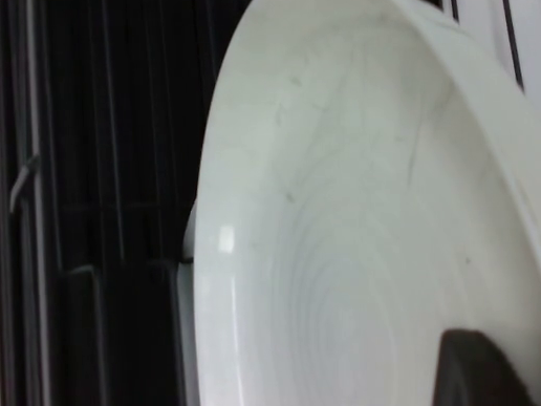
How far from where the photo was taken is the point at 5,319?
0.981 ft

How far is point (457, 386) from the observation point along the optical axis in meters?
0.101

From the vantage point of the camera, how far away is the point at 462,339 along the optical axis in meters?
0.111

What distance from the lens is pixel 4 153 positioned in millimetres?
304

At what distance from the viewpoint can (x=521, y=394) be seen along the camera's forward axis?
0.092m

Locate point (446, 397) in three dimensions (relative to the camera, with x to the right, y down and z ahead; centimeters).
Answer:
(3.0, 3.3, 11.0)

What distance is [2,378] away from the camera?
0.299 m

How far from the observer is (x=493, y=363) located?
10.1 centimetres

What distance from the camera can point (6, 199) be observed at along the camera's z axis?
0.304m

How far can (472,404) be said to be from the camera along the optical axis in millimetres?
90
